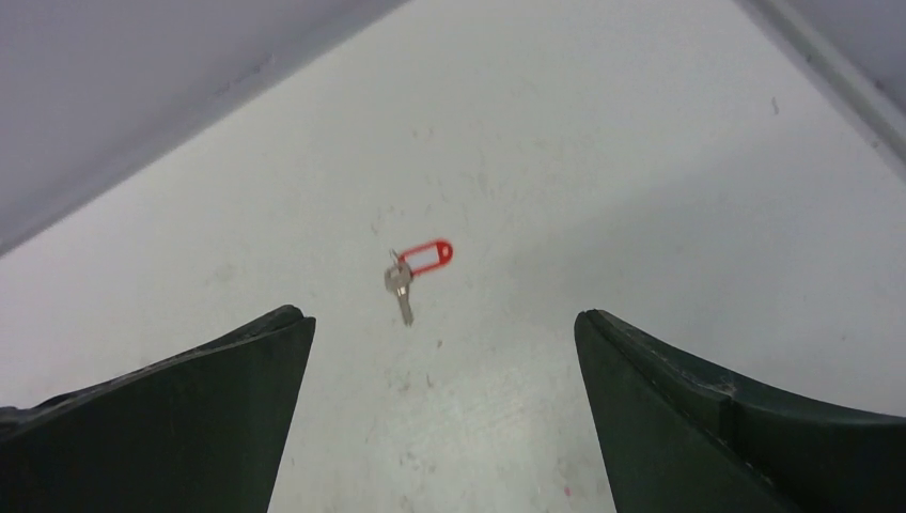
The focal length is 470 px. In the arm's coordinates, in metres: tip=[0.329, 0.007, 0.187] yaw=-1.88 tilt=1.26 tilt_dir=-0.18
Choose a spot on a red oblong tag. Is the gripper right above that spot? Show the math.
Red oblong tag: at (425, 257)
Going straight down, the gripper lands at: (551, 373)
Error right in the image ~ -0.097 m
Error up in the image ~ 0.099 m
Image right, in the arm's axes = (cos(yaw), sin(yaw)) = (cos(-1.88), sin(-1.88)) = (-0.304, -0.953)
Image up, in the arm's axes = (-sin(yaw), cos(yaw)) = (0.953, -0.304)
Move = error right * image right + error up * image up = -0.097 * (-0.304, -0.953) + 0.099 * (0.953, -0.304) = (0.124, 0.062) m
Target = tip + move = (0.329, 0.007) + (0.124, 0.062) = (0.453, 0.069) m
Distance to move = sqrt(0.124**2 + 0.062**2) = 0.139 m
Lined up (within 0.02 m)? 0.139 >= 0.02, so no
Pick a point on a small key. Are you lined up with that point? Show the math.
Small key: at (397, 275)
Going straight down, the gripper lands at: (551, 373)
Error right in the image ~ -0.122 m
Error up in the image ~ 0.087 m
Image right, in the arm's axes = (cos(yaw), sin(yaw)) = (cos(-1.88), sin(-1.88)) = (-0.304, -0.953)
Image up, in the arm's axes = (-sin(yaw), cos(yaw)) = (0.953, -0.304)
Move = error right * image right + error up * image up = -0.122 * (-0.304, -0.953) + 0.087 * (0.953, -0.304) = (0.120, 0.090) m
Target = tip + move = (0.329, 0.007) + (0.120, 0.090) = (0.449, 0.097) m
Distance to move = sqrt(0.120**2 + 0.090**2) = 0.150 m
Lined up (within 0.02 m)? 0.150 >= 0.02, so no
